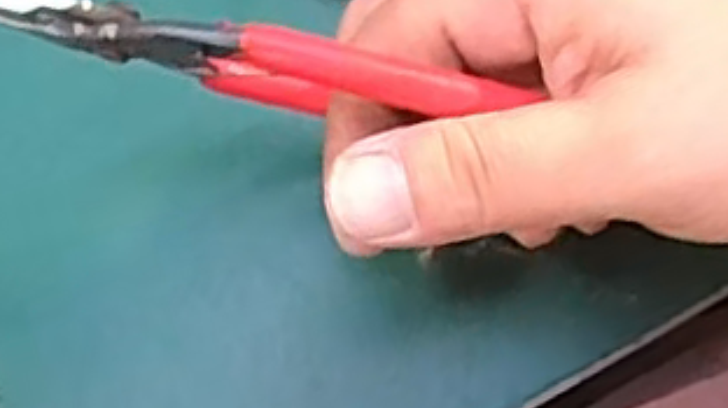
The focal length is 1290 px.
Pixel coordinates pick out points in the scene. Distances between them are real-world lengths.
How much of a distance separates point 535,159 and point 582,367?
3.42 inches

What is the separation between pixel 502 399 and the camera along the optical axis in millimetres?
280

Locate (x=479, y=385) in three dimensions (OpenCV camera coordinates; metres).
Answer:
(0.025, 0.039, 0.280)

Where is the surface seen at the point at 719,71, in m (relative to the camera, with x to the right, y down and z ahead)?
(0.055, -0.021, 0.203)

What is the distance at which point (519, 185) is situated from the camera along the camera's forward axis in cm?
21.2

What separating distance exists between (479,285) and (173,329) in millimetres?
68

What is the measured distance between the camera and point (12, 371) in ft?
0.919

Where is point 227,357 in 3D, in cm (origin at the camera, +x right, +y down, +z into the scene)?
(-3.0, 3.3, 28.3)

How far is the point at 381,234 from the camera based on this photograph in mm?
219

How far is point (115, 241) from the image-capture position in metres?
0.287

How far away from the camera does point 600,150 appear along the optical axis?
20.7cm

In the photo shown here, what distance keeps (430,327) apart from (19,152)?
100 mm

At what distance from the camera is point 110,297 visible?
0.284 meters

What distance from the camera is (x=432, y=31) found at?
0.749 ft

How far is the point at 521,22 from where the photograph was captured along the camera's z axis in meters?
0.222

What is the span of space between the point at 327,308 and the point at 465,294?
30 millimetres

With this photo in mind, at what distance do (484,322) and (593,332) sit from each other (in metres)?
0.024
